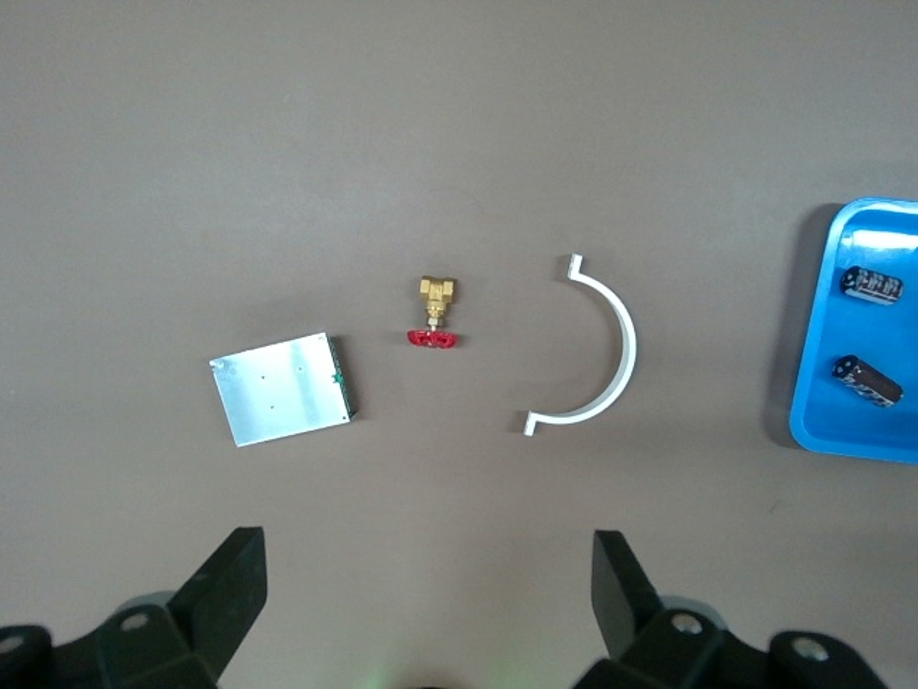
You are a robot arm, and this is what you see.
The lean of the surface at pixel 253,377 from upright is 90 deg.
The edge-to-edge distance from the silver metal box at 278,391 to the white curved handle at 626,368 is 183 mm.
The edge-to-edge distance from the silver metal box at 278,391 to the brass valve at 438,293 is 101 mm.
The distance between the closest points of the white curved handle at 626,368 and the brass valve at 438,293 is 113 mm.
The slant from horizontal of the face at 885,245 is 0 deg.
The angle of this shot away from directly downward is 9 deg.
